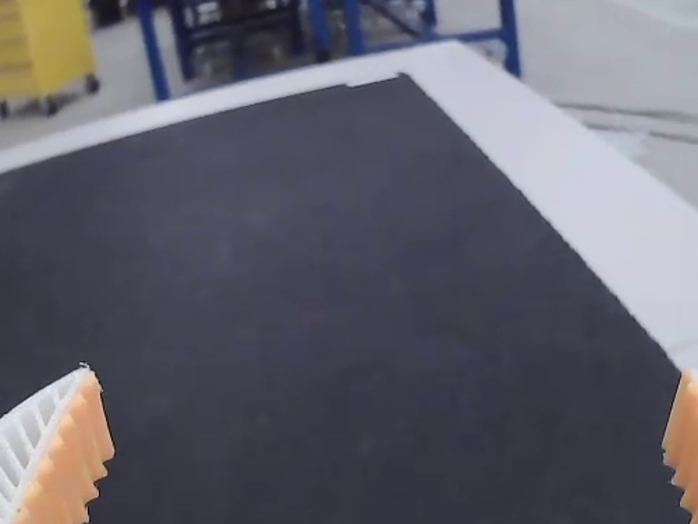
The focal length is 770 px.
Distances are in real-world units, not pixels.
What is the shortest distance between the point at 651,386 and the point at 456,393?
11.0cm

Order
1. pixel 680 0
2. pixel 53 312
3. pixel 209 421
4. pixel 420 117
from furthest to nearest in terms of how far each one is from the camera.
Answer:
1. pixel 680 0
2. pixel 420 117
3. pixel 53 312
4. pixel 209 421

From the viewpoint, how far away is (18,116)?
4213 mm

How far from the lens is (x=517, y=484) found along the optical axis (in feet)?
1.141

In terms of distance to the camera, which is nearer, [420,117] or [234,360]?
[234,360]

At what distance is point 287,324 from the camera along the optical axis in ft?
1.668

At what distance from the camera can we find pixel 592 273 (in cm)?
50.1

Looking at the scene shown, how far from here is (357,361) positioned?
18.09 inches

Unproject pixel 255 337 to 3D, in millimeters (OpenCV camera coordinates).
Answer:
(-61, 50, 500)

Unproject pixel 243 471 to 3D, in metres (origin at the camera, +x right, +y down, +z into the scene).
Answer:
(-0.056, 0.110, 0.388)

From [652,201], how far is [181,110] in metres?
0.671

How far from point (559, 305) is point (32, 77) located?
409.1 cm

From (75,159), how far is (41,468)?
89.4 centimetres

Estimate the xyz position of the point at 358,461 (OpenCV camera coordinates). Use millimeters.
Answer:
(5, 102, 383)

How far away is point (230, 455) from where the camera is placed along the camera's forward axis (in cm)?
40.1

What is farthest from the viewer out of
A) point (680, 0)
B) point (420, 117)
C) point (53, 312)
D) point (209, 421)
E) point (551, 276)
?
point (680, 0)

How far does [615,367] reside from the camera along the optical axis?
41.1 cm

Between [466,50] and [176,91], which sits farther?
[176,91]

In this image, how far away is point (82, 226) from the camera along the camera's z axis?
0.725 m

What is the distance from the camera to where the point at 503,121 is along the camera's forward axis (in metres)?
0.803

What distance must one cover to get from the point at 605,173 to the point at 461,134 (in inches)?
6.52

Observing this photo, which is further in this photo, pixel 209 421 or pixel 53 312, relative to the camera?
pixel 53 312

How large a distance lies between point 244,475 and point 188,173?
0.477 metres
